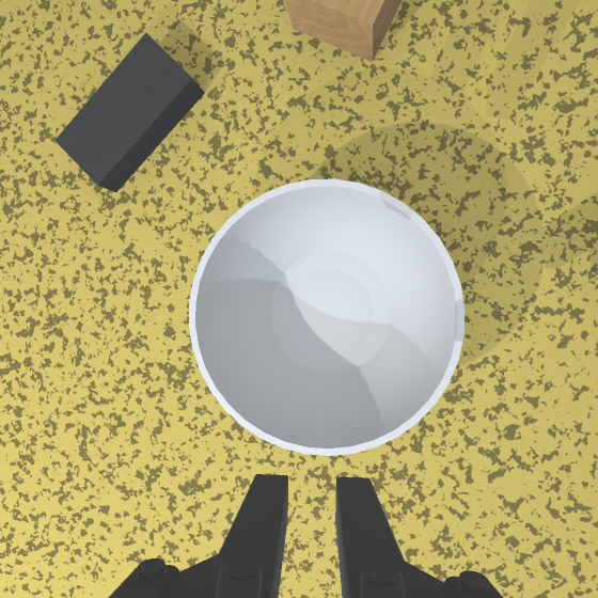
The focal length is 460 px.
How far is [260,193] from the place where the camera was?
244mm

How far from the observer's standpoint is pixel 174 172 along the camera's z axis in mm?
251

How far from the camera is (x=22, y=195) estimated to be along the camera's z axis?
0.870 ft

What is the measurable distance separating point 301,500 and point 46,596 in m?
0.165

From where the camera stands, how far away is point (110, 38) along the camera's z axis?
25.4 centimetres

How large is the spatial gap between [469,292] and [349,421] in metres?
0.087

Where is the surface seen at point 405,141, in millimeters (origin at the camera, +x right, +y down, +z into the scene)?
(53, -79, 231)

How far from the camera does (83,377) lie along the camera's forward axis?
0.860 feet

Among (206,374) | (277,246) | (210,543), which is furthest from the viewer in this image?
(210,543)

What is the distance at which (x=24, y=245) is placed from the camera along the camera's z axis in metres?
0.266

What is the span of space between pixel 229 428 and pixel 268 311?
0.225ft

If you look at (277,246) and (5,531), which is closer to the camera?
(277,246)

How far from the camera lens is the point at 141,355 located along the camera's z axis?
0.841 ft

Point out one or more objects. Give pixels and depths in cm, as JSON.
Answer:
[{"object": "bowl", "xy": [327, 317], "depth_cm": 23.6}, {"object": "block", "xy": [129, 114], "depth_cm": 23.5}]

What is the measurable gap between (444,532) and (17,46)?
1.159 ft

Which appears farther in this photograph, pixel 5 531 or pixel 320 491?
pixel 5 531

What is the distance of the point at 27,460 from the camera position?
0.883 feet

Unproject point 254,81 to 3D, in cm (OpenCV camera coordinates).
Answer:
(-2.3, -11.4, 24.2)
